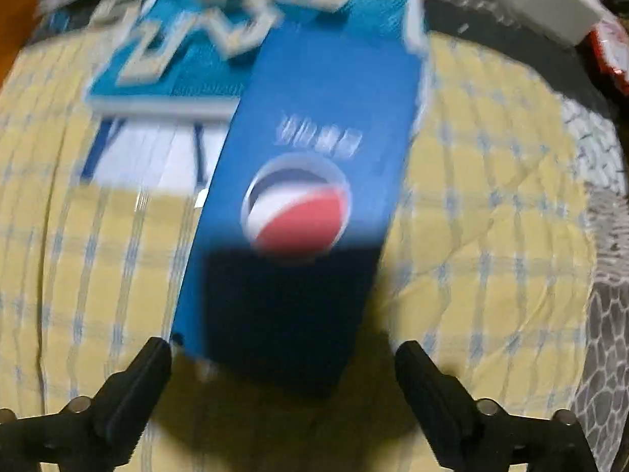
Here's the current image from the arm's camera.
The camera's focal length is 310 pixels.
Question: How much is the width of the blue Pepsi carton near (x=297, y=212), in inches? A rough figure will do.
Answer: 3 in.

